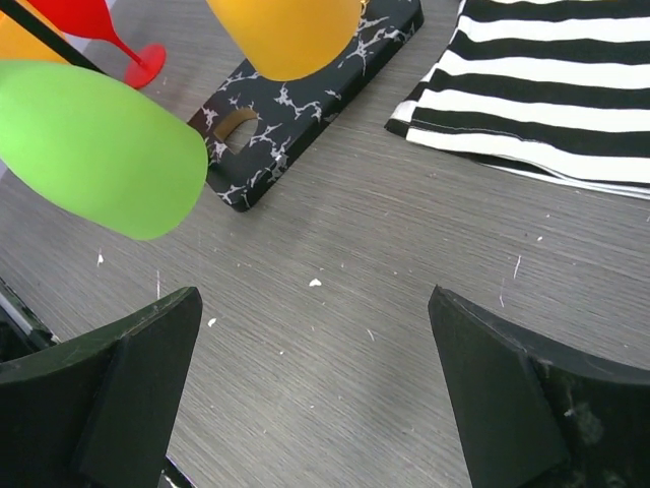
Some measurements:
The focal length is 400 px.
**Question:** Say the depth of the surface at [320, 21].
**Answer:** Roughly 222 mm

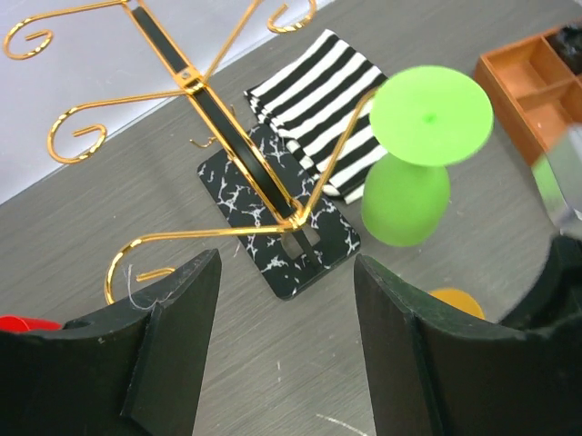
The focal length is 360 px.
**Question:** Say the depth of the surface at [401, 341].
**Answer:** Roughly 86 mm

